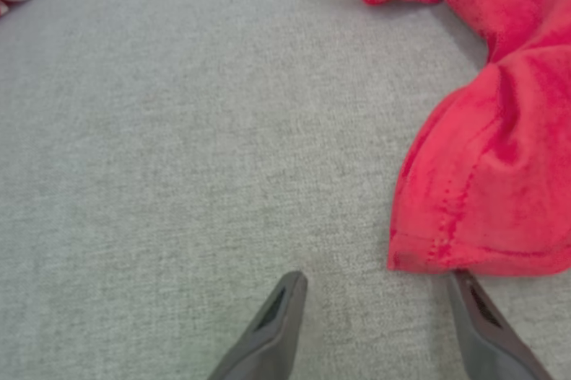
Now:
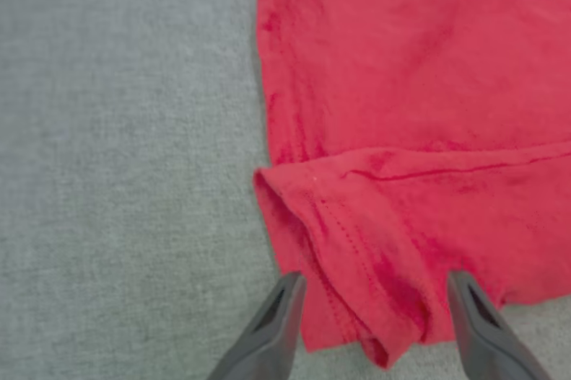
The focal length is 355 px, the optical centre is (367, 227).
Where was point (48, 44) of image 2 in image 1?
[249, 4]
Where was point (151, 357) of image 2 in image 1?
[349, 187]
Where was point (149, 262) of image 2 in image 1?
[340, 122]
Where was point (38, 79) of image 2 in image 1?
[245, 22]
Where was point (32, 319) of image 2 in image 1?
[252, 160]
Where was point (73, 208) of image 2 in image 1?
[279, 90]
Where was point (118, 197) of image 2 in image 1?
[312, 82]
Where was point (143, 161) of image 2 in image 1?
[328, 60]
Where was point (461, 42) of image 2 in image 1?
out of view
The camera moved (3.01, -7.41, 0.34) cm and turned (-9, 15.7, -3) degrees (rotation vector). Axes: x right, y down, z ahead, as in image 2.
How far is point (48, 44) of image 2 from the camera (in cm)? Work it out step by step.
Match in image 1: (249, 4)
Lens distortion: too large to triangulate
Estimated depth ≈ 13.8 cm
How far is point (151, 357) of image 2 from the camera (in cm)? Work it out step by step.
Match in image 1: (349, 187)
Lens distortion: small
With the camera's turn undone = (349, 187) rotated by (9, -15.7, 3) degrees = (249, 121)
Parallax in y = 121 − 357 = -236 px
Pixels from centre = 121 − 227 = -106 px
Depth = (focal length × move down − pixels from centre × move ahead) ÷ parallax = (355 × (-7.41) − (-106) × 0.34) ÷ (-236) = (-2630.55 − (-36.04)) ÷ (-236) = -2594.51 ÷ (-236) = 11.0 cm
